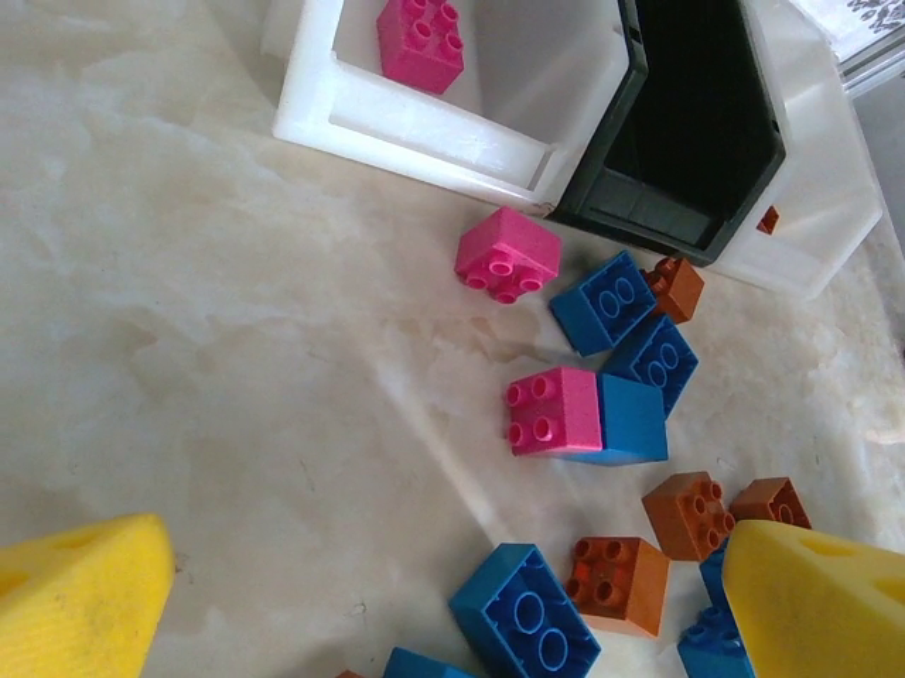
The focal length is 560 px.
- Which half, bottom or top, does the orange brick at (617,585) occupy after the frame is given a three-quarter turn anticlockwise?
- Bottom.
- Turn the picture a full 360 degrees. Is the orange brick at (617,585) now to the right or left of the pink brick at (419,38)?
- Right.
